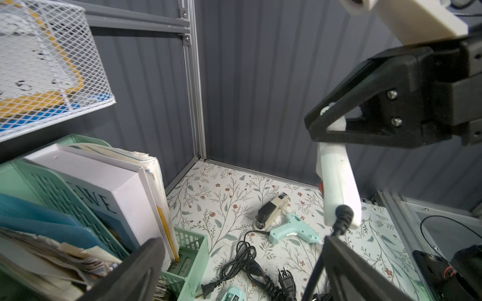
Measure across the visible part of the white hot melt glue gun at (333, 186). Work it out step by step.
Real span: about 2.5 cm
Edges: (322, 188), (355, 183)
Span in the image = sqrt((355 - 322)^2 + (188 - 183)^2) = 33 px
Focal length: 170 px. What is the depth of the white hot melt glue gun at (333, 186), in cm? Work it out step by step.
Depth = focal length * real span / span in the image = 170 * 2.5 / 33 = 12.9 cm
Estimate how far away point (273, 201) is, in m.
0.497
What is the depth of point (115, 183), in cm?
21.6
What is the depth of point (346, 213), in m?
0.114
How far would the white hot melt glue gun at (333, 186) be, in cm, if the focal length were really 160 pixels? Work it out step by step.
Depth = focal length * real span / span in the image = 160 * 2.5 / 33 = 12.1 cm
